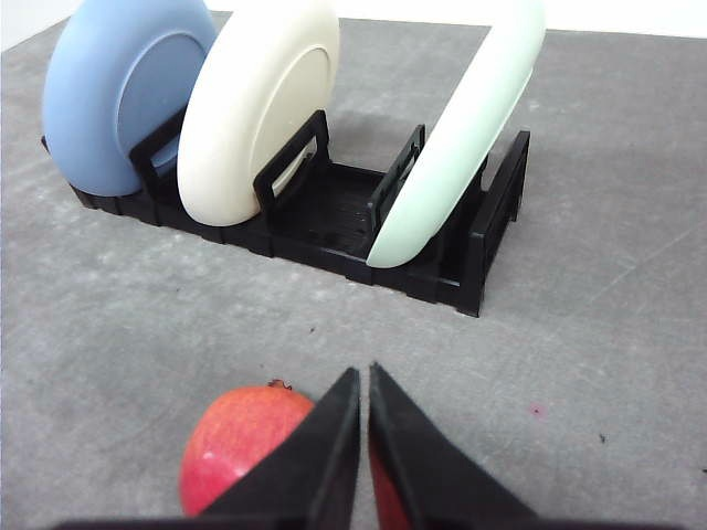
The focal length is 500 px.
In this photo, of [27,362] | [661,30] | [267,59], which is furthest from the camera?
[661,30]

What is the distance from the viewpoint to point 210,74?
0.969ft

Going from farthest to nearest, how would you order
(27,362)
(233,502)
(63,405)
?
(27,362)
(63,405)
(233,502)

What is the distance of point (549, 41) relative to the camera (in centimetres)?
62.2

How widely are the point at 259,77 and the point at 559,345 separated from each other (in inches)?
10.14

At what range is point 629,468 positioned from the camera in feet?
0.894

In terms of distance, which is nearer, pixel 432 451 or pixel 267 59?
pixel 432 451

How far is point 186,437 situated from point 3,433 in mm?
129

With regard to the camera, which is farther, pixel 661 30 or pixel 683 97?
pixel 661 30

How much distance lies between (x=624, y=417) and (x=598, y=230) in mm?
159

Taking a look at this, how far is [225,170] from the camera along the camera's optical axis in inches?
13.09

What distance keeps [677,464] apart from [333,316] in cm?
22.7

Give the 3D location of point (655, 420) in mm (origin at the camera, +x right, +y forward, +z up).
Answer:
(169, 289, -90)

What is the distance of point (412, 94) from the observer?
0.575m

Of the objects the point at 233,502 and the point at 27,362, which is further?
the point at 27,362

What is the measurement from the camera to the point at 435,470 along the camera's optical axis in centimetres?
7.8

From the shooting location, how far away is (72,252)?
1.478ft

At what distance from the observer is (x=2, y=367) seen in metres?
0.368

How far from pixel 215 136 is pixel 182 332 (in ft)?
0.492

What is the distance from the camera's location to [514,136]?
0.495 m

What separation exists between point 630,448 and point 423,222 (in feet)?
0.562

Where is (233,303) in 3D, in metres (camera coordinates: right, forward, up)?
(-0.101, 0.387, -0.031)

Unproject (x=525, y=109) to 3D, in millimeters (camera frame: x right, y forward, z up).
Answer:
(170, 525, 161)
